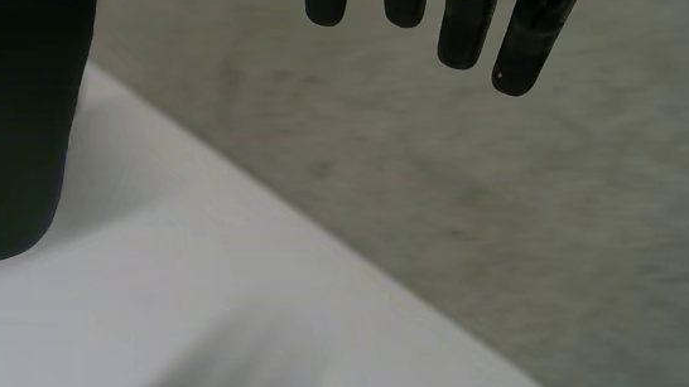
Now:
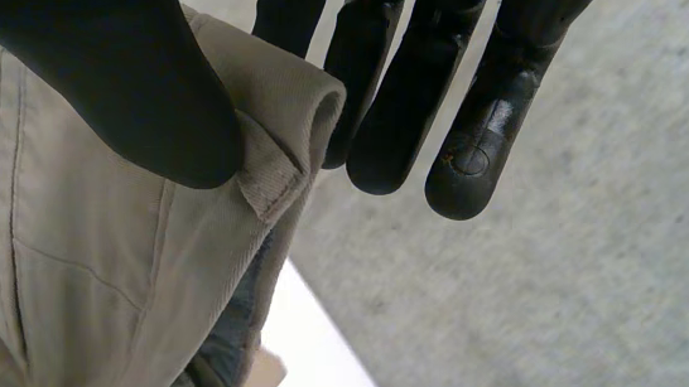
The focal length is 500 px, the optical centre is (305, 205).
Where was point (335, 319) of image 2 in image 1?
[285, 197]
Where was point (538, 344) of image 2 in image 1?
[487, 147]
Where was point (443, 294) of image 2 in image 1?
[382, 131]
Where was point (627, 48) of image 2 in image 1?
out of view
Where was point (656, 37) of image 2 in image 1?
out of view
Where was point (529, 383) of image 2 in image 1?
[489, 188]
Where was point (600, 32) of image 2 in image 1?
out of view
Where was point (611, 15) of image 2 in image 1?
out of view
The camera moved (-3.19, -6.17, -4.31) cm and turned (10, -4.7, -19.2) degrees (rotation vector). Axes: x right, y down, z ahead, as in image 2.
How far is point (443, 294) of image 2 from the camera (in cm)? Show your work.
Match in image 1: (382, 131)
Lens distortion: small
With the camera's turn undone = (382, 131) rotated by (-10, 4.7, 19.2) degrees = (429, 253)
Shift in y = 253 − 294 = -41 px
Pixels from centre = 253 − 205 = 48 px
Depth = (focal length × move down − pixels from centre × move ahead) ÷ shift = (500 × (-6.17) − 48 × (-4.31)) ÷ (-41) = (-3085 − (-206.88)) ÷ (-41) = -2878.12 ÷ (-41) = 70.2 cm
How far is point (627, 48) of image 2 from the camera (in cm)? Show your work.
Match in image 1: out of view, so can't triangulate
Depth by eye ≈ 61.6 cm
